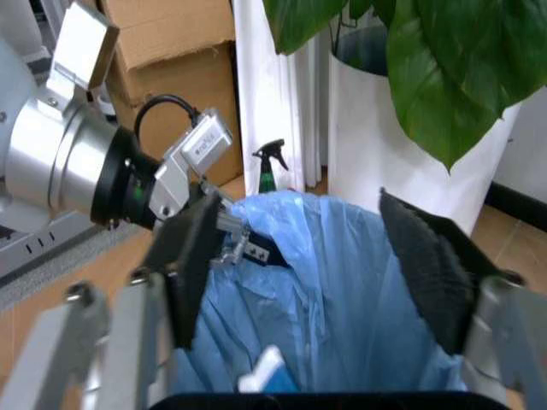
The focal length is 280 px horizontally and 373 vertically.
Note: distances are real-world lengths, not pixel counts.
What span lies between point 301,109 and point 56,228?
2.655ft

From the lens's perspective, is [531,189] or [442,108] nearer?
[442,108]

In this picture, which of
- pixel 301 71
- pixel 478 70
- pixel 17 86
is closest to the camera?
pixel 17 86

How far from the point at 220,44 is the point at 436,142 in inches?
28.29

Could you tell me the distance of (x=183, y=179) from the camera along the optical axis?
295 mm

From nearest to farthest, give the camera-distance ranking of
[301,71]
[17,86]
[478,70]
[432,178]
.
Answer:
[17,86], [478,70], [432,178], [301,71]

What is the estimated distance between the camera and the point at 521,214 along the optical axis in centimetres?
81.3

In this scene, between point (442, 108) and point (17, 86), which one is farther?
point (442, 108)

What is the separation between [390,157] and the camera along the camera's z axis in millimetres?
514

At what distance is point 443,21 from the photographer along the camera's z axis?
0.339 metres

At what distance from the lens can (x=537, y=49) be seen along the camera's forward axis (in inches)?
10.72

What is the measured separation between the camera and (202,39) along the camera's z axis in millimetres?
793

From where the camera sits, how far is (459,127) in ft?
1.202

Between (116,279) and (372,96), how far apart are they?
2.597ft

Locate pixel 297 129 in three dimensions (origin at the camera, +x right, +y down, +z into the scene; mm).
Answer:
(84, -173, 831)

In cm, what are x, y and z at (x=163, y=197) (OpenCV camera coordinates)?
(-11.0, -0.6, 28.3)

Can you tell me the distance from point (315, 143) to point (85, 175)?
0.788 metres

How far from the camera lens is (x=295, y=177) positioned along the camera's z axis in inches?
35.08

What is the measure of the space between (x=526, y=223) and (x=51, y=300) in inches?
55.70

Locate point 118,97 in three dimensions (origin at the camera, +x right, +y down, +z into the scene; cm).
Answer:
(-48.2, -25.7, 86.3)

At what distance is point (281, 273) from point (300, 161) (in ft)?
1.891

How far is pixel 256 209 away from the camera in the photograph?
0.330 meters
